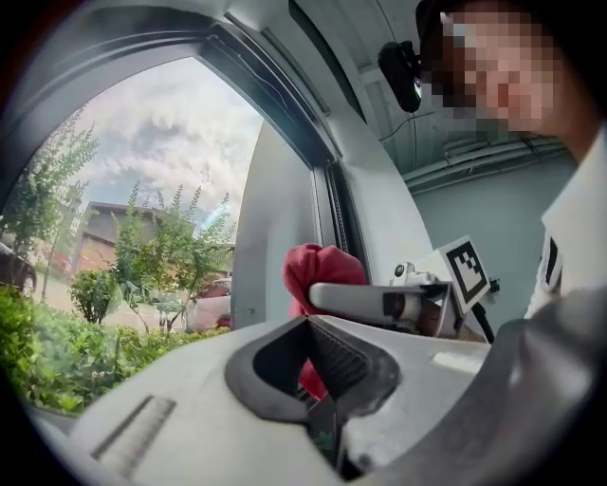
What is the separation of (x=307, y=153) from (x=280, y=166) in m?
0.510

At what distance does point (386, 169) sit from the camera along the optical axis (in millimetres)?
521

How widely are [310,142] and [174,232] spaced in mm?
2124

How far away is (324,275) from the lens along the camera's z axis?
0.131 meters

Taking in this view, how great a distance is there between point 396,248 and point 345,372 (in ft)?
1.531

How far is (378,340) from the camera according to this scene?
62 millimetres

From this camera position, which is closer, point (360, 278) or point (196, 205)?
point (360, 278)

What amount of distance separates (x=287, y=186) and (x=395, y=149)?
168.6 cm

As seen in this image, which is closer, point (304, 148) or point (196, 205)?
point (304, 148)

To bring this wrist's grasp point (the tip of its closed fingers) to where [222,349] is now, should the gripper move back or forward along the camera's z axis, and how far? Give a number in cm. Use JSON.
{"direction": "back", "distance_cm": 5.4}

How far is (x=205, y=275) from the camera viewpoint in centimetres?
185.2

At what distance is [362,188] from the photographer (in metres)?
0.561

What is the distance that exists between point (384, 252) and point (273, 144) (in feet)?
4.626

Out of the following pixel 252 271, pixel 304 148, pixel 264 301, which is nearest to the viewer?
pixel 304 148

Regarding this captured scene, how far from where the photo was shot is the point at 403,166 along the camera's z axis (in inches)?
68.49

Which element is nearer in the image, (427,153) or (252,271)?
(252,271)

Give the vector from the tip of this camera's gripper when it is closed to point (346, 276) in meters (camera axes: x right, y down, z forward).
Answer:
(0.033, -0.020, 0.024)

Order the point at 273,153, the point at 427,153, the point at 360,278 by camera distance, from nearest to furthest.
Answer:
the point at 360,278
the point at 273,153
the point at 427,153

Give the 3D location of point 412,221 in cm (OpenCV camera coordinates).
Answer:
(36.7, -7.2, 42.1)

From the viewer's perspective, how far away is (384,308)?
0.099m

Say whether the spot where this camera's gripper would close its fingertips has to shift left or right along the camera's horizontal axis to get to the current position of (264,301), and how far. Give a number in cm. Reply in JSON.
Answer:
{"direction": "left", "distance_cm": 21.9}

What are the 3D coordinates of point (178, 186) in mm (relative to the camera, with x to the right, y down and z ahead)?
(-1778, -792, 1558)

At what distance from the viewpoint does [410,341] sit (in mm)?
54

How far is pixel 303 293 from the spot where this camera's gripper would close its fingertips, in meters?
0.020

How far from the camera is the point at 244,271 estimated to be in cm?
88.6

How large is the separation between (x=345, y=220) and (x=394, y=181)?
0.261 meters

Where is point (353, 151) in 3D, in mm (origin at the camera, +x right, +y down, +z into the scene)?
(249, -469, 643)
